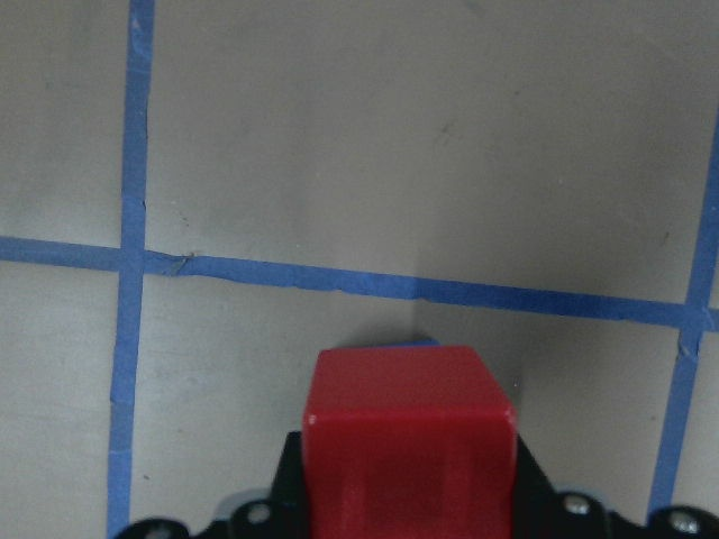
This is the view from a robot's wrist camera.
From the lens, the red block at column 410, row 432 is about 0.12 m away.
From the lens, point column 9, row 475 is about 0.23 m away.
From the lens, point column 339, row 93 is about 0.21 m away.
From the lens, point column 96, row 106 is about 0.21 m away.
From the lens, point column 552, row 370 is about 0.22 m away.
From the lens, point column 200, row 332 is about 0.22 m away.
